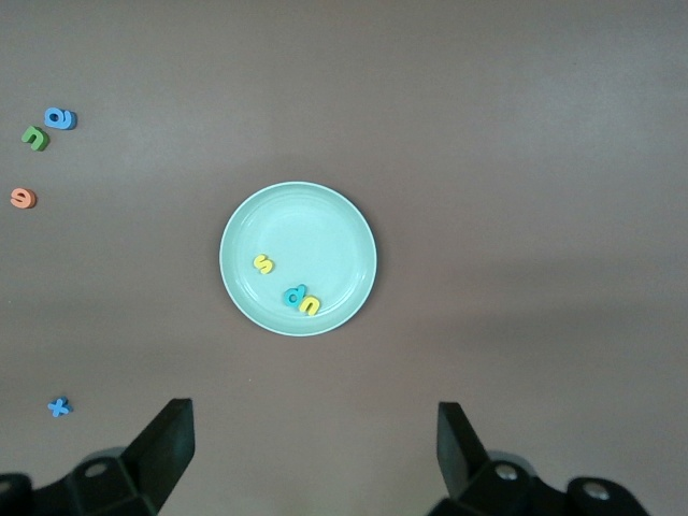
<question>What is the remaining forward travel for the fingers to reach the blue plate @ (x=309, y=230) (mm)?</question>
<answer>384 mm</answer>
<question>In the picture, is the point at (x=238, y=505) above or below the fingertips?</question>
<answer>below</answer>
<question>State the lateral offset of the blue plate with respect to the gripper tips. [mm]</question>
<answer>left by 34 mm</answer>
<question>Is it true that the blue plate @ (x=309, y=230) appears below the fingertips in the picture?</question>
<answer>no</answer>
